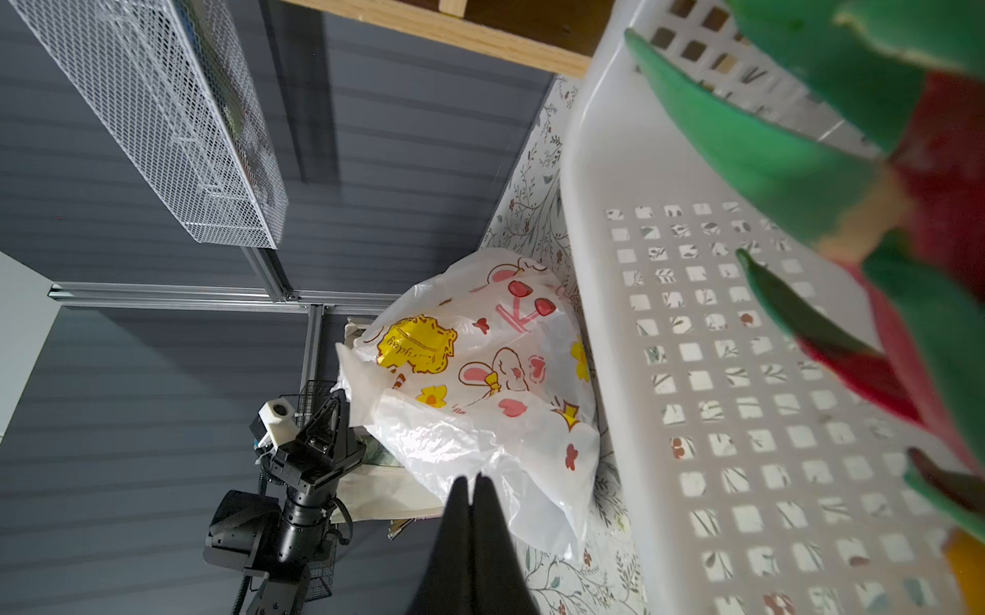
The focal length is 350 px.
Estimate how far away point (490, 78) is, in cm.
45.8
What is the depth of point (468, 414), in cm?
24.8
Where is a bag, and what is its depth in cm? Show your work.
Position in the image: (463, 376)
Opposite edges: (396, 301), (594, 471)
Apparent size = sqrt((594 - 396)**2 + (471 - 301)**2) = 261 px
Physical size ~ 21.7 cm
Depth = focal length * physical size / apparent size = 350 * 21.7 / 261 = 29.1 cm
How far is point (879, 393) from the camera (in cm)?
9.0
